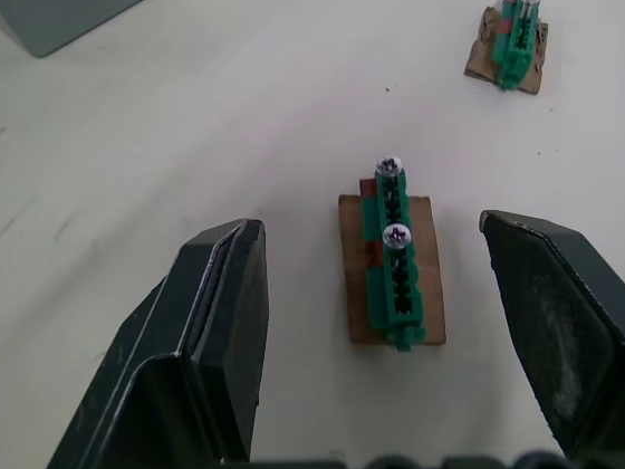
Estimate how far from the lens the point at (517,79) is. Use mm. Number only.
142
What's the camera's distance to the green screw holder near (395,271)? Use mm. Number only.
102
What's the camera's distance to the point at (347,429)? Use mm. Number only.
96
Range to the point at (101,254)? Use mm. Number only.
119
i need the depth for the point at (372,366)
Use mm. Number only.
103
